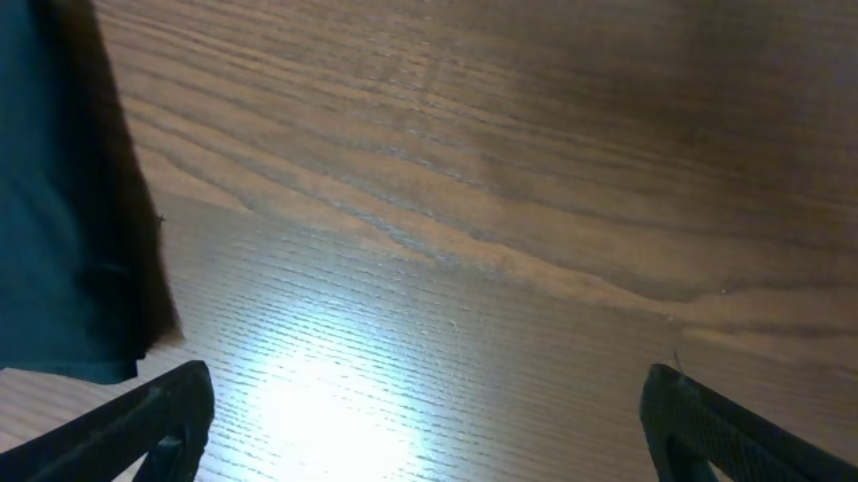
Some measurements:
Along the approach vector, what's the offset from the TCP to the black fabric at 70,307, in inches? 5.3 in
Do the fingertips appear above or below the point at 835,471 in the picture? above
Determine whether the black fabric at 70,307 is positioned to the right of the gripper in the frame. no
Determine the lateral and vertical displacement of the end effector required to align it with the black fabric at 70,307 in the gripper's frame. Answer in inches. left: 8.0 in; down: 2.6 in
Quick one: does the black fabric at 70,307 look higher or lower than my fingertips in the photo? higher
